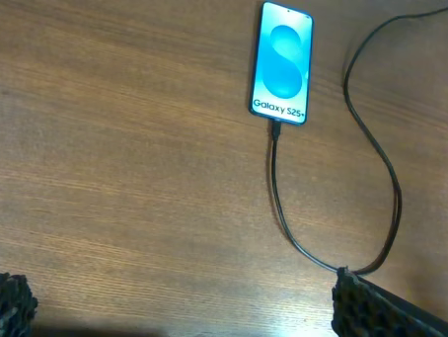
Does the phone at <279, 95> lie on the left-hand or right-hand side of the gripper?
right
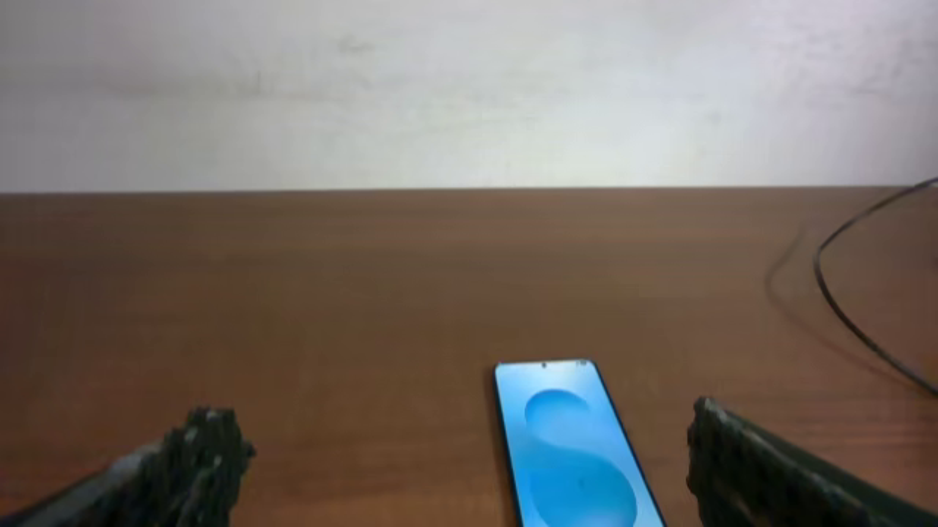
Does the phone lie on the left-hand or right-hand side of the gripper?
right
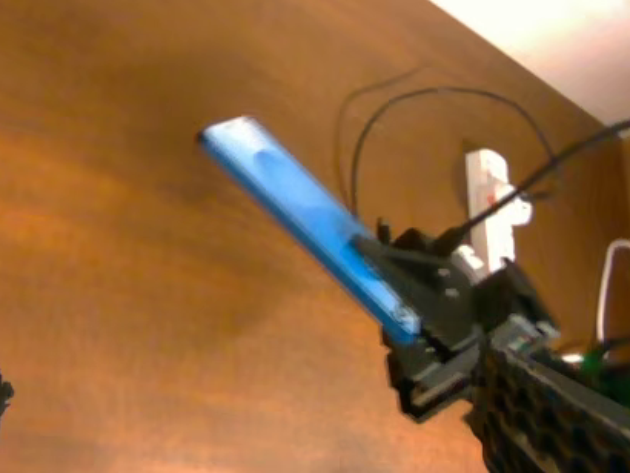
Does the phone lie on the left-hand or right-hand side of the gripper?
right
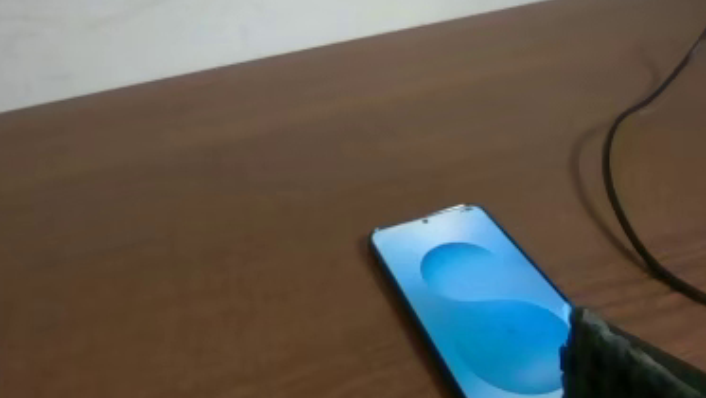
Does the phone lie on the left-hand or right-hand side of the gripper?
right
